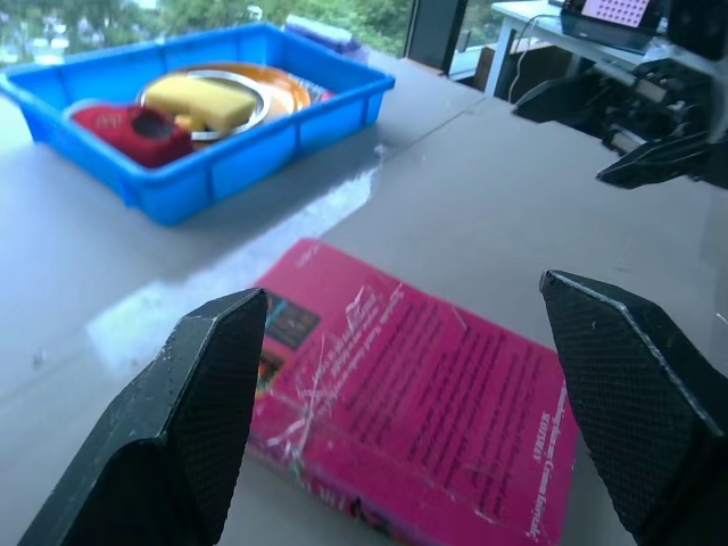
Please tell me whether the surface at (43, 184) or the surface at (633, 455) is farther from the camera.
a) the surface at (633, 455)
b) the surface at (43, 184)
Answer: b
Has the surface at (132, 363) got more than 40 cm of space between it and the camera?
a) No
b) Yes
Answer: a
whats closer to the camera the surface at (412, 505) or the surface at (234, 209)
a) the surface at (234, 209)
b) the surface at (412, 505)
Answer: b
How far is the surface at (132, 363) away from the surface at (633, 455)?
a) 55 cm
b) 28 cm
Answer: b
